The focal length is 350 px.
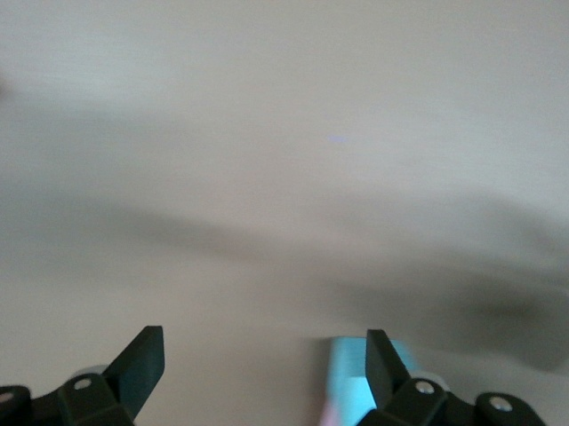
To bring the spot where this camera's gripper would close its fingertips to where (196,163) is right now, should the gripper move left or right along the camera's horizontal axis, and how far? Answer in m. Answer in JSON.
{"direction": "left", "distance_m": 0.066}

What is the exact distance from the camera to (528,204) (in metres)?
0.308

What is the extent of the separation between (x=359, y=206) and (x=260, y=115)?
0.375 feet

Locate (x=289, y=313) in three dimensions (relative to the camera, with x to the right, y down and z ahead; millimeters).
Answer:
(2, 91, 322)

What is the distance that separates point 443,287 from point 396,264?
0.170 ft

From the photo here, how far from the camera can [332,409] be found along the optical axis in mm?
342

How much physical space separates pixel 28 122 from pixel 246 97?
17.8 centimetres

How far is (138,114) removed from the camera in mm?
279

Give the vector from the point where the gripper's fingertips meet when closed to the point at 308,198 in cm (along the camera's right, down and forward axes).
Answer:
(2.9, -7.8, 13.5)

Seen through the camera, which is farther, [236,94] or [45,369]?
[45,369]

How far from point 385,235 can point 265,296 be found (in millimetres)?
122

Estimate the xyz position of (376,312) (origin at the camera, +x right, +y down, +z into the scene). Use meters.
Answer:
(0.084, 0.091, 0.325)

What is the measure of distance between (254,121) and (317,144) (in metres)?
0.056

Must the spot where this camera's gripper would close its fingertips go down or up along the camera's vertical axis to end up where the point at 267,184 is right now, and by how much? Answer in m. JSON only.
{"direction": "up", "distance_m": 0.090}

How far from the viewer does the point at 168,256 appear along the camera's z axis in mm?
305

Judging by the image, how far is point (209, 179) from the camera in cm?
29.2

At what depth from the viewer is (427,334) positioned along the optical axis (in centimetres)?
33.2

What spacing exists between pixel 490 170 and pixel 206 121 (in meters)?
0.248

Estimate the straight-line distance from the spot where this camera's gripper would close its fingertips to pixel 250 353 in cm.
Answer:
18.0

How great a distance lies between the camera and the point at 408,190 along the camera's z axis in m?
0.301

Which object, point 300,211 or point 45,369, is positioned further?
point 45,369

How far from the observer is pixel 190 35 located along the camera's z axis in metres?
0.268

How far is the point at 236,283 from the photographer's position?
0.313 m

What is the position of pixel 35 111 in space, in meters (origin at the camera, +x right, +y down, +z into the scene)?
(-0.203, -0.085, 0.275)
